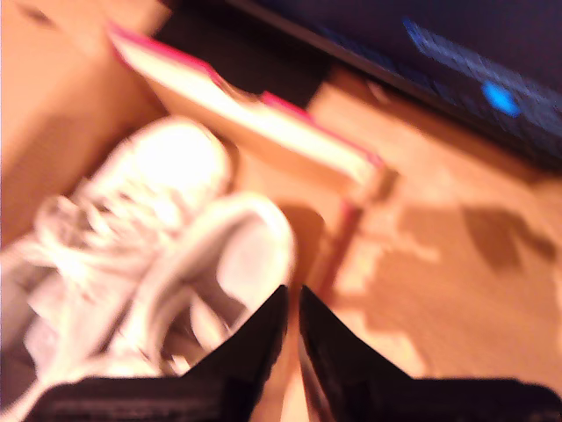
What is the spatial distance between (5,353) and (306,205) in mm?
258

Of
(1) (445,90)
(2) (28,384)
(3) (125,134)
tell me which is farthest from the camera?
(3) (125,134)

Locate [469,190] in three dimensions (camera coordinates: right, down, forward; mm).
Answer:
(167, -19, 367)

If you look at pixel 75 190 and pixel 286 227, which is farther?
pixel 75 190

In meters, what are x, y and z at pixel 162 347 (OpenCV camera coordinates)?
(-0.075, 0.082, 0.241)

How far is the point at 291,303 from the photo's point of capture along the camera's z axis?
1.085 feet

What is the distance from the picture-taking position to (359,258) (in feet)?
1.135

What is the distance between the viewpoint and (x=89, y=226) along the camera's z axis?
0.915 ft

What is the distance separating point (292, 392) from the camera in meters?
0.317

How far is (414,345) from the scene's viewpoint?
0.329 meters

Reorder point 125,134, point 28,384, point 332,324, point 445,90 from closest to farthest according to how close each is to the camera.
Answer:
point 332,324 < point 445,90 < point 28,384 < point 125,134

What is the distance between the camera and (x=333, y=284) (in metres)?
0.339

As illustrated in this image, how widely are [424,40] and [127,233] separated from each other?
8.91 inches

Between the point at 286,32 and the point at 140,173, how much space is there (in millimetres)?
146

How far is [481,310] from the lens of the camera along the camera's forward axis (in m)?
0.339

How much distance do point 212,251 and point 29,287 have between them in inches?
4.95

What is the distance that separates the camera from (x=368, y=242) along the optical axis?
350 mm

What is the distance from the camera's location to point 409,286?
13.46 inches

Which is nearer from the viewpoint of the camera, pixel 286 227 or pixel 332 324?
pixel 332 324

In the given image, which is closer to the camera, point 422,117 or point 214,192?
point 214,192

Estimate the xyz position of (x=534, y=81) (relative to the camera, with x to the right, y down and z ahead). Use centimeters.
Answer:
(13.3, -7.0, 21.5)

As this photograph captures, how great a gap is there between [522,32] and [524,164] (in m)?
0.215
